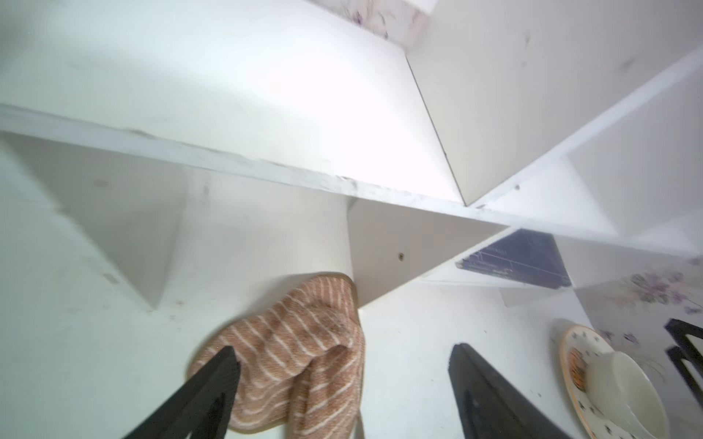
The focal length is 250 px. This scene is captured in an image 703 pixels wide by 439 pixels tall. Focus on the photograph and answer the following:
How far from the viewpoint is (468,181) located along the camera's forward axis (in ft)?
0.467

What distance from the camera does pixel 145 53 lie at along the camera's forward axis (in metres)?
0.099

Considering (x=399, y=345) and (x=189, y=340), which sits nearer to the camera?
(x=189, y=340)

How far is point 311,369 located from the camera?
25.3cm

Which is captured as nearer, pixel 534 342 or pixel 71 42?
pixel 71 42

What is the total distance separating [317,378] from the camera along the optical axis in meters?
0.246

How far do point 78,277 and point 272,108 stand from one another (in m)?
0.288

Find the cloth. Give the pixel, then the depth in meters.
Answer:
(303, 360), 0.240 meters

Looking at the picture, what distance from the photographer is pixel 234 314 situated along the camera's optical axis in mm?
287

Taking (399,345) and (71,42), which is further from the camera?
(399,345)

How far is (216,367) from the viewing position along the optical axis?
81 mm

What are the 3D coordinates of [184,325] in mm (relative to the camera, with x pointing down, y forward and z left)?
(109, 262, 173)

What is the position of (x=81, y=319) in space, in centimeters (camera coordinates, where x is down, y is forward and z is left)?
(9.1, 23.2, 25.2)

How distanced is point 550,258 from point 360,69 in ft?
1.122

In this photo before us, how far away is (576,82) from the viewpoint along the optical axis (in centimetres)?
10.4

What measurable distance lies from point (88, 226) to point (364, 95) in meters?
0.166

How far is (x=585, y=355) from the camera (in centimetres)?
48.6

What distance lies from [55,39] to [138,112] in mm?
39
